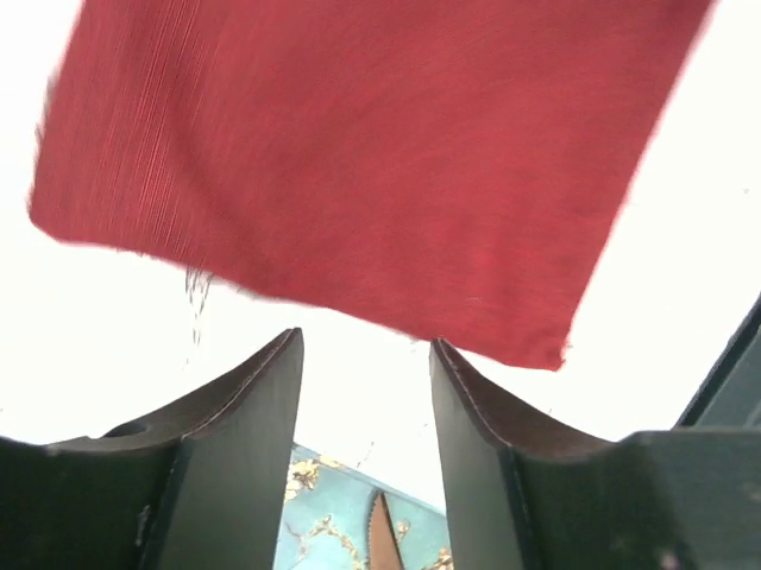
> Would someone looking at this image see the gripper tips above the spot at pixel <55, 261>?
No.
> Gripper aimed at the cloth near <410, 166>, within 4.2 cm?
Yes.
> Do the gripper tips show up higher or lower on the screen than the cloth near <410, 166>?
Lower.
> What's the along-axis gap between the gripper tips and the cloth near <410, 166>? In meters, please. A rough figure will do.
0.10 m.
